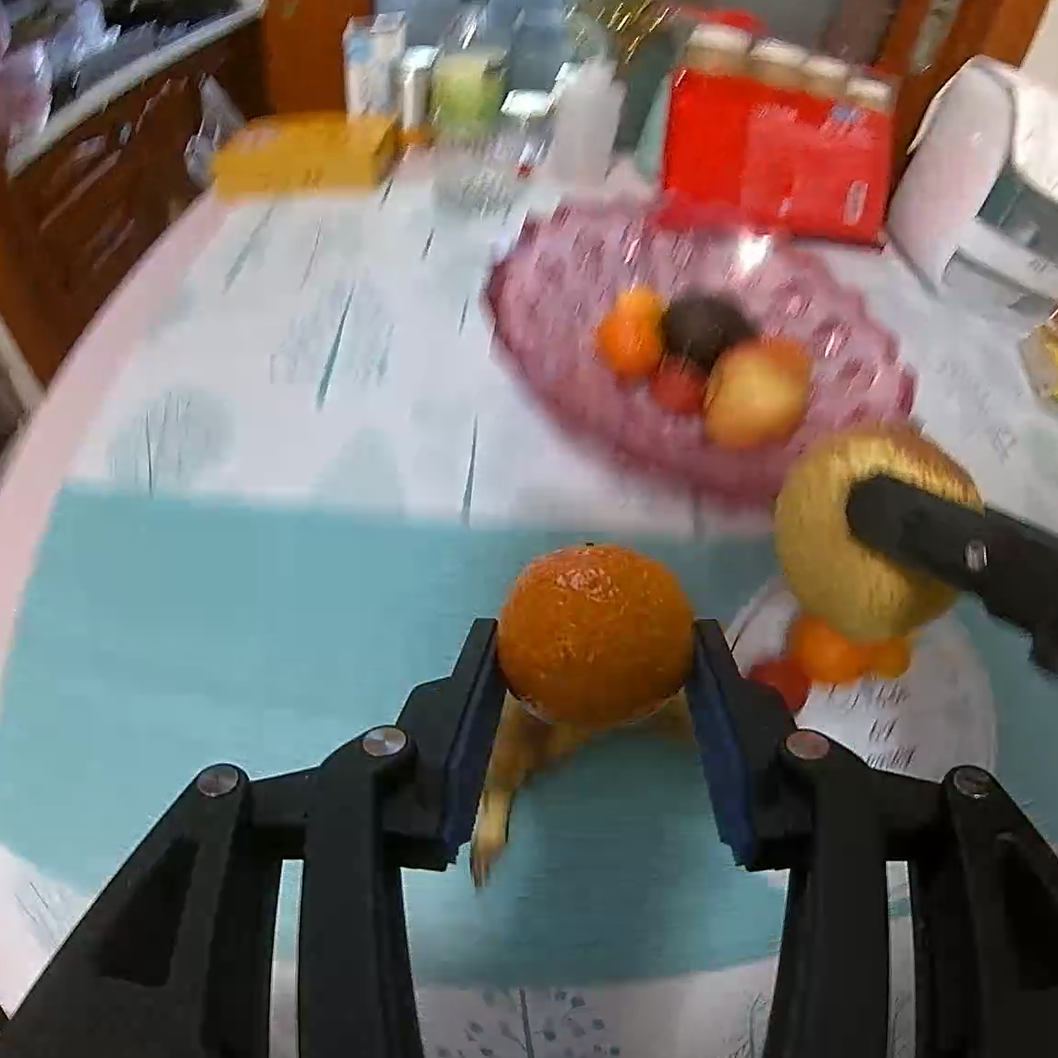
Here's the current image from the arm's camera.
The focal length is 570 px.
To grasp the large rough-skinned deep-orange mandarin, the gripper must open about 3.9 centimeters.
